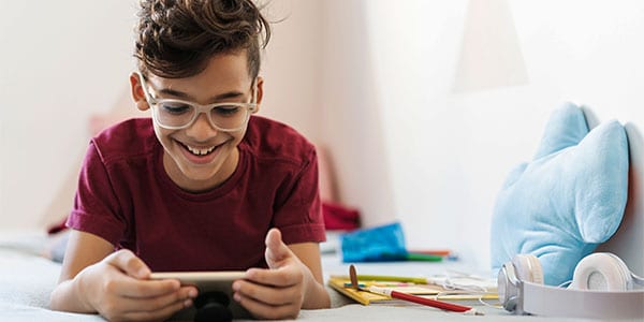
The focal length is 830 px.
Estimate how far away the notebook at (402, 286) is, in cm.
127.7
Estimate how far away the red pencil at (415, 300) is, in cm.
115.9
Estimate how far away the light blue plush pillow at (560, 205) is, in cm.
129.3
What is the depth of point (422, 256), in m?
1.990
